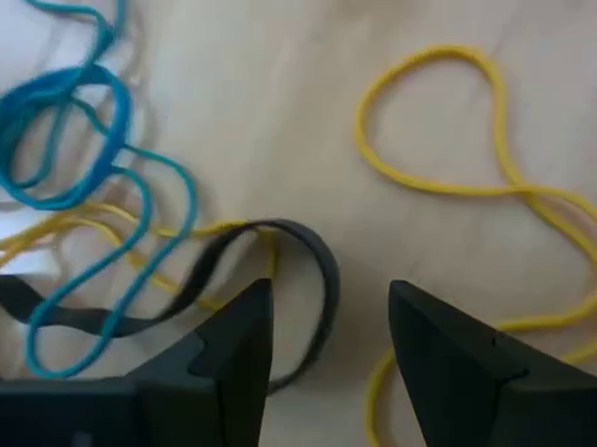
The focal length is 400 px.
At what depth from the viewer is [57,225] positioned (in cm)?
14.5

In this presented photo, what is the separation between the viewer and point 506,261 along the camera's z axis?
10.5 centimetres

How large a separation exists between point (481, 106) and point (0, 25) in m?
0.189

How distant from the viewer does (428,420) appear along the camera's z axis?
0.082 m

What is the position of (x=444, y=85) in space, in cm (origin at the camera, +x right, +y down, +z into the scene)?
(4.1, -3.9, 11.3)

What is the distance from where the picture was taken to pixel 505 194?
10.7 cm

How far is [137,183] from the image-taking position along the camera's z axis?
5.43 inches

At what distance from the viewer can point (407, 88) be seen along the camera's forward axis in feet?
0.381

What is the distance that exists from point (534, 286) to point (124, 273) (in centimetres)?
12.5

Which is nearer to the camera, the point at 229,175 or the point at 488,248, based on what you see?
the point at 488,248

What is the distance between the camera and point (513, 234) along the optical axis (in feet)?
0.346

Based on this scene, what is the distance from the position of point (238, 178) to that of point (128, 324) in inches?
2.44

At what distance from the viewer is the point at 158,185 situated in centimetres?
13.7

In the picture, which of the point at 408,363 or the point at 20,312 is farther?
the point at 20,312

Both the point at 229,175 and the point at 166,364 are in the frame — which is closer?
the point at 166,364

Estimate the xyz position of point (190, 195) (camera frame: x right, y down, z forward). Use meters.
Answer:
(-0.035, -0.009, 0.132)

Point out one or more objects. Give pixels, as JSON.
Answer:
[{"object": "yellow band", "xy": [489, 191]}, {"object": "black band", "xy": [331, 276]}]

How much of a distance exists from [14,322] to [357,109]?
147 mm
